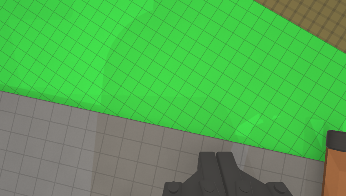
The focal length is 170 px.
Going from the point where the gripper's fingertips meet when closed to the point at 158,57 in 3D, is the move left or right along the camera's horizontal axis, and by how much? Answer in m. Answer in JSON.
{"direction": "left", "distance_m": 0.032}

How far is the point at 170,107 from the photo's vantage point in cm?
10.4

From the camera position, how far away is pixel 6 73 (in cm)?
11.1

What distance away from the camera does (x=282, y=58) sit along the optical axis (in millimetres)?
102

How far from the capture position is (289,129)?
0.100 m

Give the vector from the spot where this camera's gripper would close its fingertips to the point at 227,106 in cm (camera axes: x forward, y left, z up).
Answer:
(1.0, -1.1, 2.9)

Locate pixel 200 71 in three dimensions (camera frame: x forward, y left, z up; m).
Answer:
(0.104, -0.017, 0.017)

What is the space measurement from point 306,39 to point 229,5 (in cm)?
5.1

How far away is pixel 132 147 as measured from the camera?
102 mm

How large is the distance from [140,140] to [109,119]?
0.023 m

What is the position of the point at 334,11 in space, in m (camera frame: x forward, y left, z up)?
(0.709, -0.692, 0.373)

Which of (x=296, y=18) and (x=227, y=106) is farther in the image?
(x=296, y=18)

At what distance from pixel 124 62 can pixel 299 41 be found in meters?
0.110

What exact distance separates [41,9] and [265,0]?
0.872 metres

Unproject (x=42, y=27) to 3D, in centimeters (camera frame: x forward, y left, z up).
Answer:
(11.1, 8.8, 4.8)

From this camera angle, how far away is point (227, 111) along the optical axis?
10.2 cm

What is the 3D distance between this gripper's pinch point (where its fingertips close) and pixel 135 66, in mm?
73

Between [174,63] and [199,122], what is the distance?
41 mm

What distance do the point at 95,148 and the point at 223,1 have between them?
12.3cm

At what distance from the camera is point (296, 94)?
0.329 ft

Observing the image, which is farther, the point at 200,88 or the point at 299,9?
the point at 299,9

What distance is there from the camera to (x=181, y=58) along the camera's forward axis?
105mm

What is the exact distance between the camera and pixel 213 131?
0.102 m
